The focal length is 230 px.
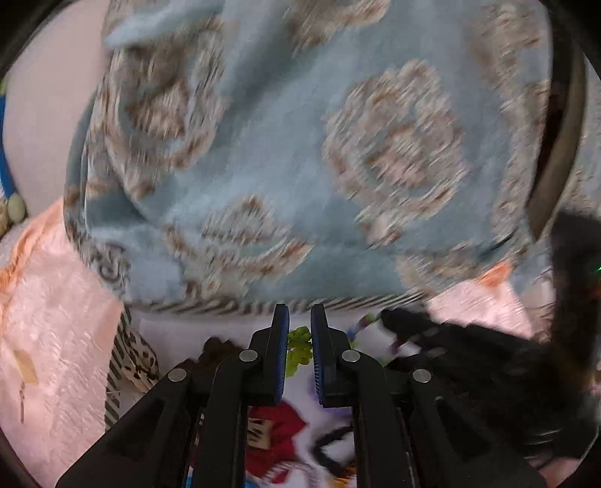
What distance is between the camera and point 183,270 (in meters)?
0.249

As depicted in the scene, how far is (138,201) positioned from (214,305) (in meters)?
0.168

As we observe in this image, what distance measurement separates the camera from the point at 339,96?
0.222m

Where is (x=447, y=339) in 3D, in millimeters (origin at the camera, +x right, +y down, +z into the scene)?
(94, 56, 119)

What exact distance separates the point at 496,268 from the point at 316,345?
17.60 inches

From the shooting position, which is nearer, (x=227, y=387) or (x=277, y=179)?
(x=227, y=387)

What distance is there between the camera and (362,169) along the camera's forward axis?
0.260 m

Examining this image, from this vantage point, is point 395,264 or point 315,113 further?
point 395,264

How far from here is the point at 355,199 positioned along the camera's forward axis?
27.3 centimetres

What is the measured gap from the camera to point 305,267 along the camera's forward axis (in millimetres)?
270

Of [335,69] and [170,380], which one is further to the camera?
[335,69]

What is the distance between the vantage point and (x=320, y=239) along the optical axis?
0.933 ft

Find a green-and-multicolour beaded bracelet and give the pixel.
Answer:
(298, 347)

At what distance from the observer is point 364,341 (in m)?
0.230

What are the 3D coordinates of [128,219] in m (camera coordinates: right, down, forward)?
(-0.233, -0.044, 0.246)

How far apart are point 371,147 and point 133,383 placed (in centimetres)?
34.6

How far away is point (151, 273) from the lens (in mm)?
233

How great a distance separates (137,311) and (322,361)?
19.5cm

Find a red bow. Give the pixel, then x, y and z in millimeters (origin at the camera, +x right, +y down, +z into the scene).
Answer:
(276,423), at (-20, 138, 148)
